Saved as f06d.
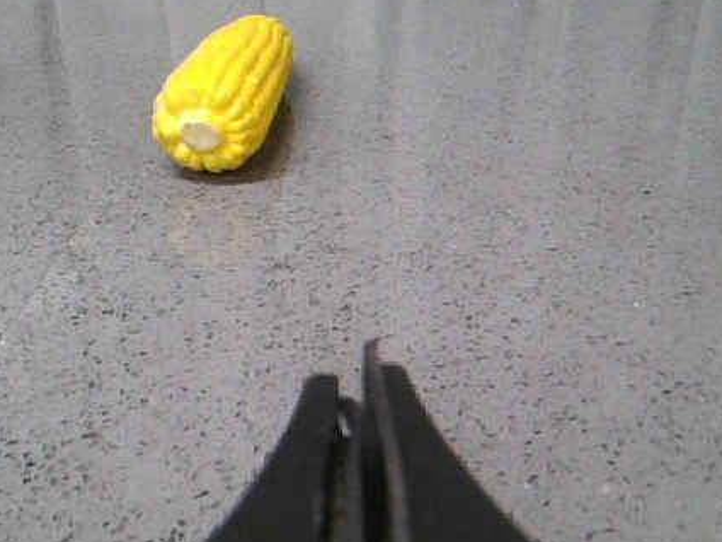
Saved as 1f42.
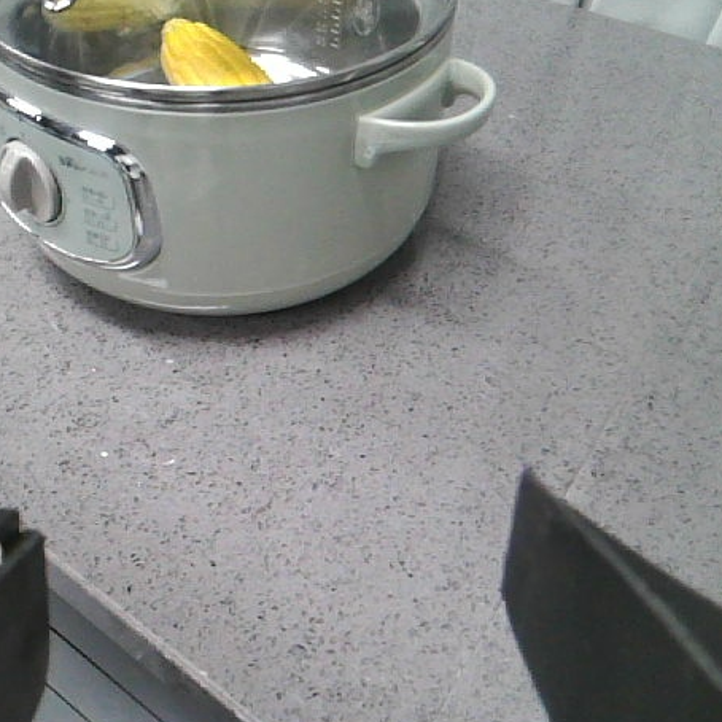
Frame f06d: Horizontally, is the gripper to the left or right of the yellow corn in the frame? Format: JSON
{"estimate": "right"}
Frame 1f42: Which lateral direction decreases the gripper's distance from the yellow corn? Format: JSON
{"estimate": "left"}
